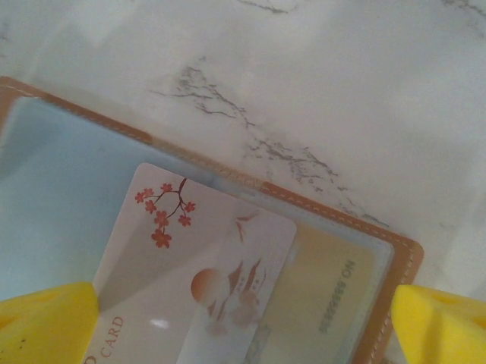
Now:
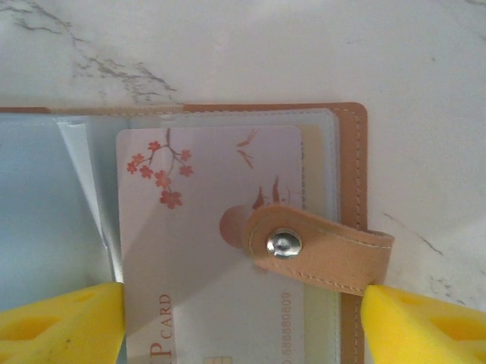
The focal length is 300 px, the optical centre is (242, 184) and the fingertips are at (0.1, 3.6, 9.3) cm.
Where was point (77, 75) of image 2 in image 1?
[247, 155]
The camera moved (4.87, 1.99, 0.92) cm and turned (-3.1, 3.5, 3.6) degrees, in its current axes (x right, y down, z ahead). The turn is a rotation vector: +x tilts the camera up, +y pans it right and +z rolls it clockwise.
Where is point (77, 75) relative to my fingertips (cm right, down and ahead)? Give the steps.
In image 1: (247, 155)
Lens distortion: small
Without the rotation = (247, 155) rotated by (3.1, -3.5, -3.6) degrees = (226, 139)
Disparity in x = 226 − 77 = 149 px
Pixels from centre = 226 − 242 = -16 px
Depth = (focal length × move right − pixels from centre × move ahead) / disparity = (300 × 4.87 − (-16) × 0.92) / 149 = (1461 − (-14.72)) / 149 = 1475.72 / 149 = 9.9 cm
Right of the camera = (x − centre x) × depth / focal length = (77 − 242) × 9.9 / 300 = -5.4 cm
Down from the camera = (y − centre y) × depth / focal length = (75 − 184) × 9.9 / 300 = -3.6 cm
From the fingertips = (right, down, depth) − fingertips = (-5.4, -3.6, 9.9) − (0.1, 3.6, 9.3) = (-5.5, -7.2, 0.6) cm
If I closed now, would that point be between the fingertips? no
